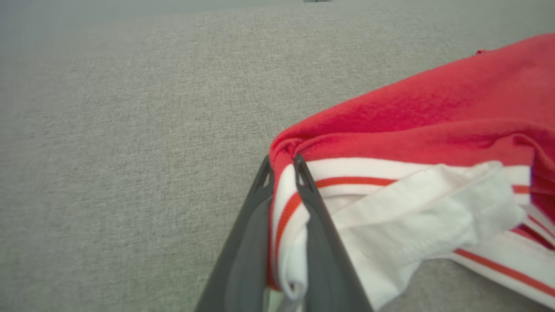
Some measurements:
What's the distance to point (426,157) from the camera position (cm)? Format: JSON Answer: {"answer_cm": 10.6}
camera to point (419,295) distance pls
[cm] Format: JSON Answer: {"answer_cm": 9.2}
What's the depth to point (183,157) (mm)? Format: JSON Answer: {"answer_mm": 127}
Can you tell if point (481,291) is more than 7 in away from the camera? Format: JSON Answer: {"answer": false}
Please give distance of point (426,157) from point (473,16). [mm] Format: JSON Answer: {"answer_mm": 256}
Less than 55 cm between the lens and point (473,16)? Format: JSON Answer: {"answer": true}
